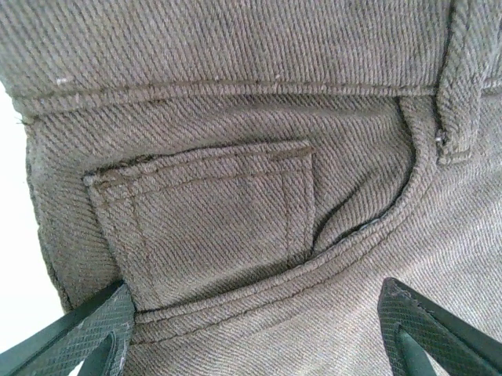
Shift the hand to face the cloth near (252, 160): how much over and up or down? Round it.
0 cm to the left / 4 cm up
